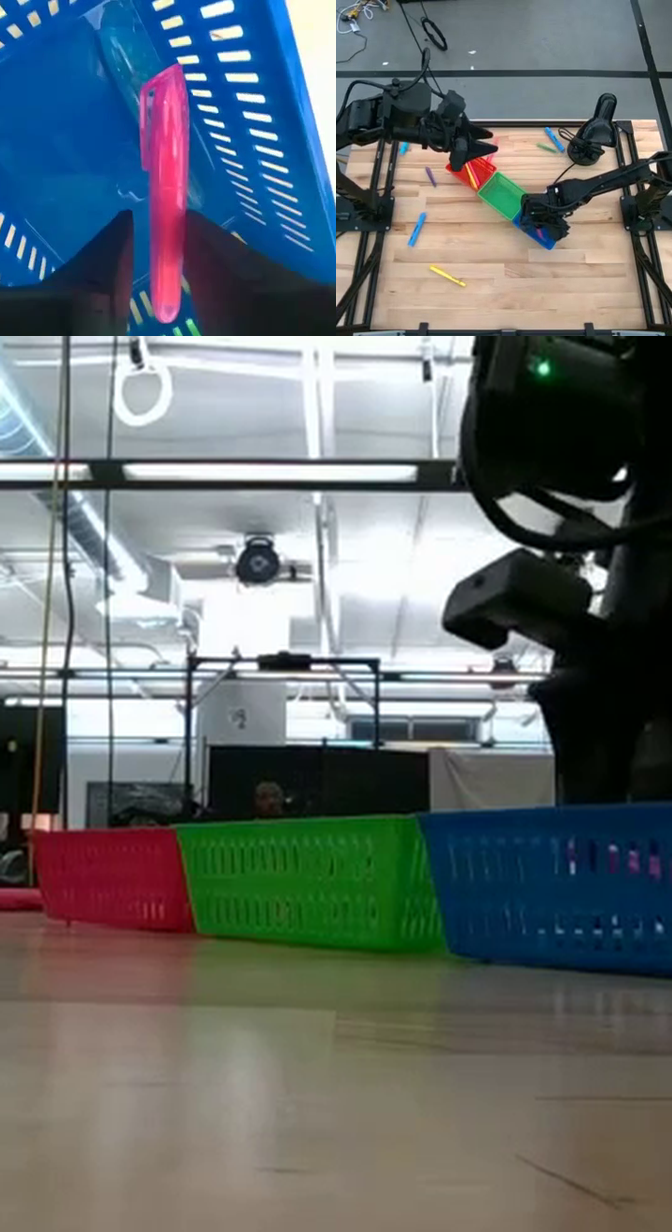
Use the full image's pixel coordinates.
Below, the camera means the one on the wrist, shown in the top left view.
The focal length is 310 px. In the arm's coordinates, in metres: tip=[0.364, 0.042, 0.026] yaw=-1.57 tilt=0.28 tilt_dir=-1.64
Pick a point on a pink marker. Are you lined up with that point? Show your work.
Pink marker: at (167, 188)
Going straight down, the gripper lands at: (159, 223)
Offset right in the picture: about -0.001 m
Offset up in the picture: about 0.017 m
Picture right, in the arm's axes = (cos(yaw), sin(yaw)) = (cos(-1.57), sin(-1.57)) = (0.001, -1.000)
Picture up, in the arm's axes = (-sin(yaw), cos(yaw)) = (1.000, 0.001)
Move = offset right * picture right + offset up * picture up = -0.001 * (0.001, -1.000) + 0.017 * (1.000, 0.001) = (0.017, 0.001) m
Goal = tip + move = (0.364, 0.042) + (0.017, 0.001) = (0.381, 0.043) m
Distance to move = sqrt(0.017^2 + 0.001^2) = 0.017 m
Lined up (within 0.02 m)? 0.017 < 0.02, so yes
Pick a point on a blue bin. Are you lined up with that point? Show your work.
Blue bin: at (20, 141)
Going straight down, the gripper lands at: (159, 223)
Offset right in the picture: about -0.046 m
Offset up in the picture: about 0.023 m
Picture right, in the arm's axes = (cos(yaw), sin(yaw)) = (cos(-1.57), sin(-1.57)) = (0.001, -1.000)
Picture up, in the arm's axes = (-sin(yaw), cos(yaw)) = (1.000, 0.001)
Move = offset right * picture right + offset up * picture up = -0.046 * (0.001, -1.000) + 0.023 * (1.000, 0.001) = (0.023, 0.046) m
Goal = tip + move = (0.364, 0.042) + (0.023, 0.046) = (0.387, 0.088) m
Distance to move = sqrt(0.023^2 + 0.046^2) = 0.051 m
Lined up (within 0.02 m)? 0.051 >= 0.02, so no
